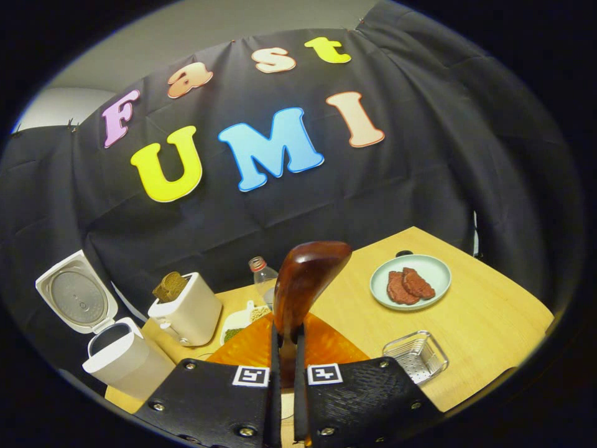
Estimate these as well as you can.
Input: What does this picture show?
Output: A gripper holds a dark reddish-brown handle over a light wooden table with food and kitchen items, in front of a black cloth with colorful letters.
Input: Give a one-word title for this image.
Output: Kitchenware
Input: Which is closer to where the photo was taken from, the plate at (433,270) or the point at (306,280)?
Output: The plate at (433,270) and the point at (306,280) differ in depth, and the closer of them is the point at (306,280).
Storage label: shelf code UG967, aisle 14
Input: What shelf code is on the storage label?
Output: UG967
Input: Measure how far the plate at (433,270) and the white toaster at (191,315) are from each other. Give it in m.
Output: The 3D distance between the plate at (433,270) and the white toaster at (191,315) comes to 0.628 m.
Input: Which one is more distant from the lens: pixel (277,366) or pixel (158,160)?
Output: Of the pair pixel (277,366) and pixel (158,160), the one farther out is pixel (158,160).
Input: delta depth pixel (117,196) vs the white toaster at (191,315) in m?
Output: The depth gap between the white toaster at (191,315) and the farther pixel (117,196) is 0.241 m.
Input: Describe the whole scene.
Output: A fisheye view looks past a black gripper holding a glossy brown handle toward a light wooden table. On the table are a white toaster with bread in it, a bottle, a pale plate with pieces of meat, a metal wire basket and a white container with its lid open. Behind it hangs a black cloth with big colorful letters spelling "Fast UMI".
